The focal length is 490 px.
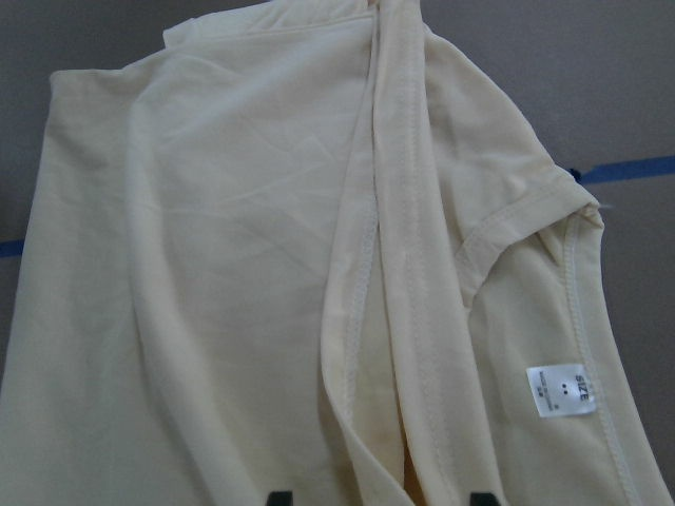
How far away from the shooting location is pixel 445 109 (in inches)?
10.37

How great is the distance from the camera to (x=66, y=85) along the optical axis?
320 millimetres

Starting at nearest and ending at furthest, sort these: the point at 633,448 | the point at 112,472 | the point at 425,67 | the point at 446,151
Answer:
1. the point at 633,448
2. the point at 112,472
3. the point at 446,151
4. the point at 425,67

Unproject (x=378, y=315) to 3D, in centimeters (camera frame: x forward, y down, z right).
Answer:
(22.4, 3.0, 1.8)

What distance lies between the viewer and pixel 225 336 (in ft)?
0.759

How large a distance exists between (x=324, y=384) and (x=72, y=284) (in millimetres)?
157

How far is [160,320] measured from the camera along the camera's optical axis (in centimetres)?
24.3

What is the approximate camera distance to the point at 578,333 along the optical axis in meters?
0.215

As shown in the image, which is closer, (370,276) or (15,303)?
(370,276)

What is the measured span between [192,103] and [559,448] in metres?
0.255

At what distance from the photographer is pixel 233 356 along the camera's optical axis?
227mm

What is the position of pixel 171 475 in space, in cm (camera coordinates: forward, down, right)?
(21.2, 9.8, -7.3)

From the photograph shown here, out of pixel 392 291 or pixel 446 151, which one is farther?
pixel 446 151

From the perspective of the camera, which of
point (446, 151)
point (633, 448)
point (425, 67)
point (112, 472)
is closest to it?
point (633, 448)

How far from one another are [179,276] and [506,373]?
0.163 metres

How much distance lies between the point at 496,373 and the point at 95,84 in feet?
0.987

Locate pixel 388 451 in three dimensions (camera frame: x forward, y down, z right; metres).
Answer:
(0.202, 0.083, 0.021)

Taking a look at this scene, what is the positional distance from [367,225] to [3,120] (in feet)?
0.888

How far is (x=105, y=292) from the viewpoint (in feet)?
0.865

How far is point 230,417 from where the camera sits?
0.216m

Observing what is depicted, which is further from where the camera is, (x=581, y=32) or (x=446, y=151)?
(x=581, y=32)

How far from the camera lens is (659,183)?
0.239 meters

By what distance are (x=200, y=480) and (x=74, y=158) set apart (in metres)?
0.214
